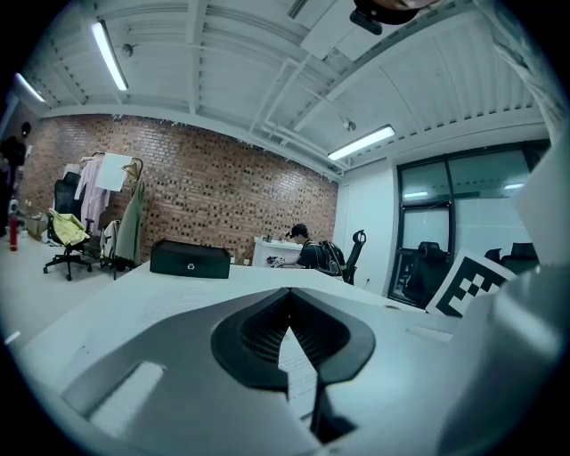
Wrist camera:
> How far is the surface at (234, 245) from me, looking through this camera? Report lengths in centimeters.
around 206.7cm
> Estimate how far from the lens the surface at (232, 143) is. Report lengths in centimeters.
around 200.2cm
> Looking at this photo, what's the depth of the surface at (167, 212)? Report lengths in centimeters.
around 158.3cm
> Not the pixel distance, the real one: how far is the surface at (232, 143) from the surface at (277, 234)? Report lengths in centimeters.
around 179.9cm
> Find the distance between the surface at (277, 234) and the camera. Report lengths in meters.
around 2.417m
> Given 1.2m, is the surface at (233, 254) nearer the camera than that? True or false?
false
